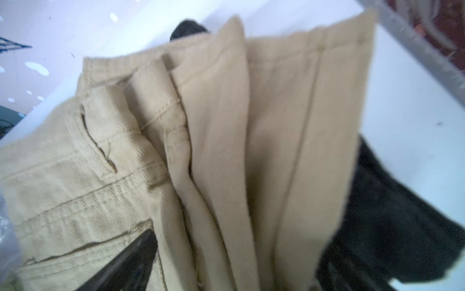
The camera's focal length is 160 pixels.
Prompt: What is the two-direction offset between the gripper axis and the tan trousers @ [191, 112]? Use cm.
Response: 3.0 cm to the left, 5.6 cm up

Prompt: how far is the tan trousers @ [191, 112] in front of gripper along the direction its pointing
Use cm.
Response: approx. 4.6 cm

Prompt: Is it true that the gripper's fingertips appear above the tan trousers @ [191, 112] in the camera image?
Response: no

